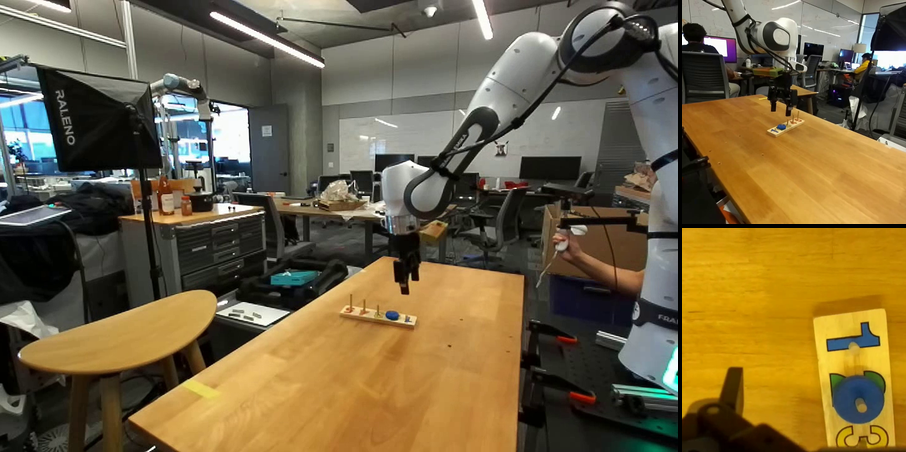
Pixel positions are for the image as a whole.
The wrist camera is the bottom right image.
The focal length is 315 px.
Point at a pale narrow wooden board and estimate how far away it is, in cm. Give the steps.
Pixel: (840, 363)
Opposite edges: (820, 381), (890, 375)
Size in pixels = sqrt((890 - 820)**2 + (381 - 375)**2) = 70 px
True size ~ 5.5 cm
Depth = focal length * true size / size in pixels = 315 * 5.5 / 70 = 24.8 cm
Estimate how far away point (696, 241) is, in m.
0.245
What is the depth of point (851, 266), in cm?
23.8
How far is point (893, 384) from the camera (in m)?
0.254
